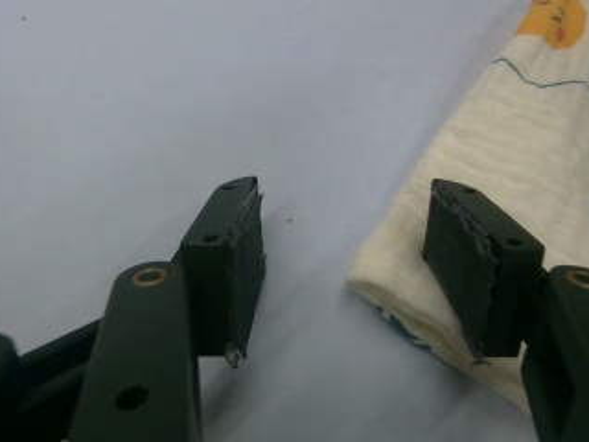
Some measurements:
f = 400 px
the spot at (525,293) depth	66 millimeters
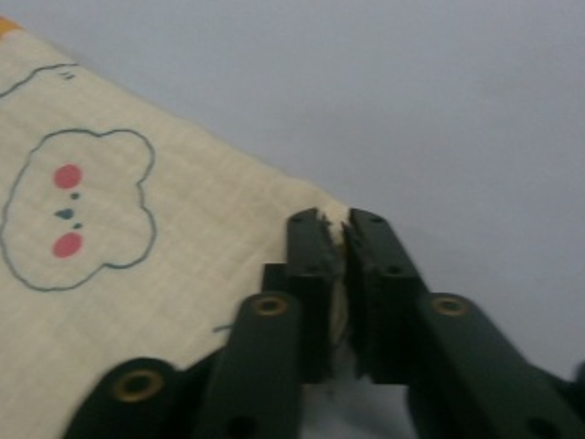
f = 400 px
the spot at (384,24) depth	169 millimeters
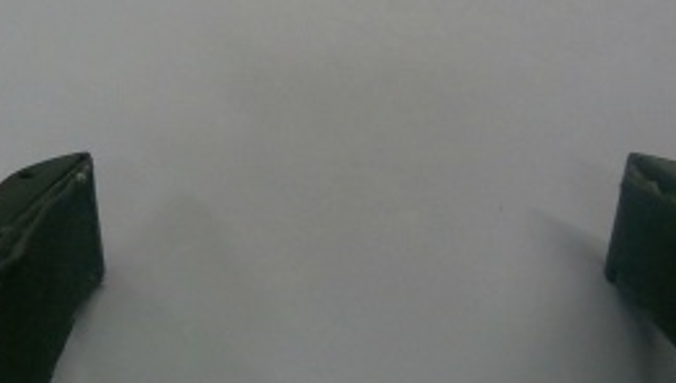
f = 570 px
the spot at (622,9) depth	142 millimeters
